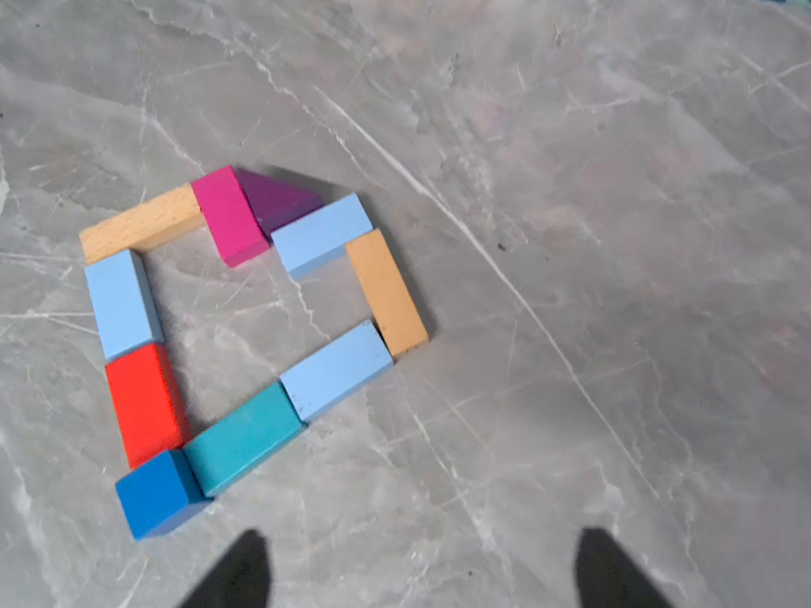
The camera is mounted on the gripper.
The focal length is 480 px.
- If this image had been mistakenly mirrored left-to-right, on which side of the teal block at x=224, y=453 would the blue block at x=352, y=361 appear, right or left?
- Left.
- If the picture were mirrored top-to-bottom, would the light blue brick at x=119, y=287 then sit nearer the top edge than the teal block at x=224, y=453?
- No.
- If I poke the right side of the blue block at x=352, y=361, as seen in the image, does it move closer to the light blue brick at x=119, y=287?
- Yes.
